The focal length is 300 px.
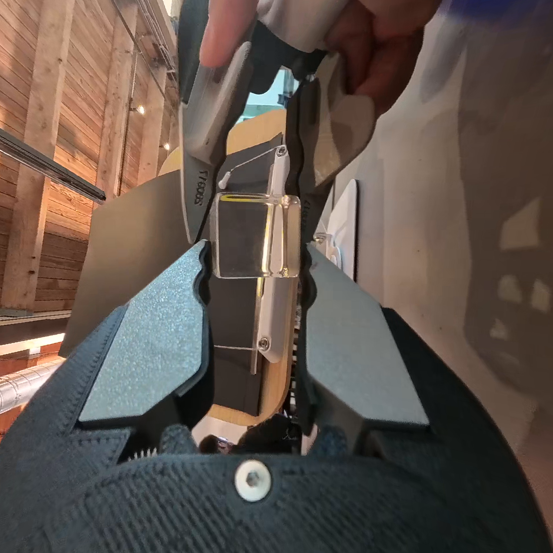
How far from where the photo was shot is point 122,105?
4140 millimetres

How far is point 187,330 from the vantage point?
3.25 inches

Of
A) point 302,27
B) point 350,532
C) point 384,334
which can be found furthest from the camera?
point 302,27

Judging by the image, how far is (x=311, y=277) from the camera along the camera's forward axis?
0.107 metres

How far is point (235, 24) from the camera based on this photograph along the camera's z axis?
0.114m

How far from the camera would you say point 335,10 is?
4.82 inches

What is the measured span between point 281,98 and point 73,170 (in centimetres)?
273.1

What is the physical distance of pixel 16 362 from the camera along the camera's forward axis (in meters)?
2.650

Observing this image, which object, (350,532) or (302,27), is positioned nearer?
(350,532)

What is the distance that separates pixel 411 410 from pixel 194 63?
155mm

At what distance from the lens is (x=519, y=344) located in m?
0.114

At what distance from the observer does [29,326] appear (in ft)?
7.384

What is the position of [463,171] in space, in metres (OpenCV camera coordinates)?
(0.091, -0.052, 0.155)

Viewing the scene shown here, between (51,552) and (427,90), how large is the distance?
258 millimetres

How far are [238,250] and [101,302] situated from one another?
41.7cm

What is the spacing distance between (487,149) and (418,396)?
0.123m

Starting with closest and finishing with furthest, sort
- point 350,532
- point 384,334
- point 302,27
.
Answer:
point 350,532, point 384,334, point 302,27

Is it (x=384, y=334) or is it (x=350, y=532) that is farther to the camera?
(x=384, y=334)

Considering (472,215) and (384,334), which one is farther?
(472,215)

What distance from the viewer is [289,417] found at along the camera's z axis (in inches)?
80.65

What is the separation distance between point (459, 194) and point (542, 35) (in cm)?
6.3

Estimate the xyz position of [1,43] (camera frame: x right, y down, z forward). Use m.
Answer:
(-2.506, -2.115, 2.505)

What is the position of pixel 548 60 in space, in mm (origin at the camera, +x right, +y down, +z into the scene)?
(94, -76, 111)
